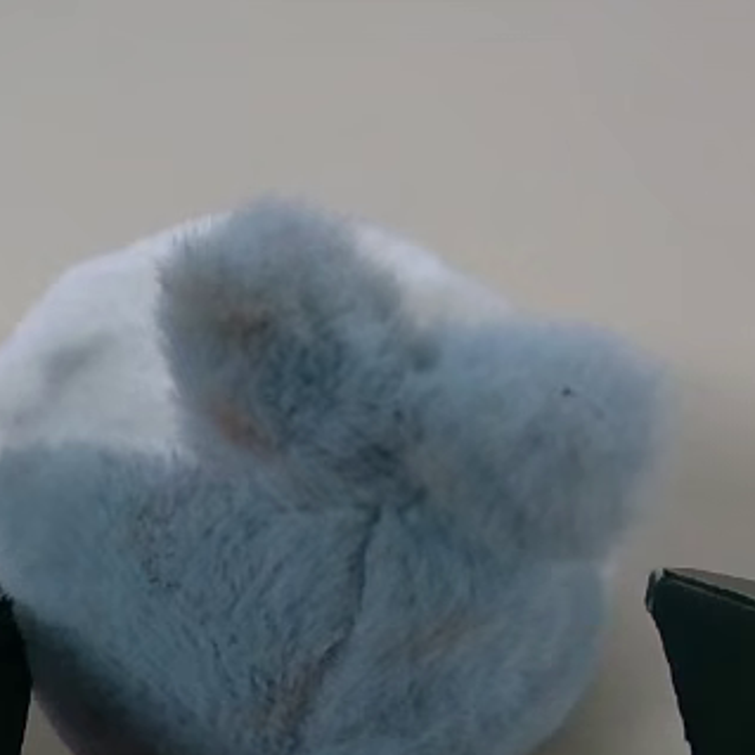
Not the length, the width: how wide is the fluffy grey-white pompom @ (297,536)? Approximately 7.0 cm.
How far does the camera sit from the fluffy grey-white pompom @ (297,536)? Approximately 7.8 cm.
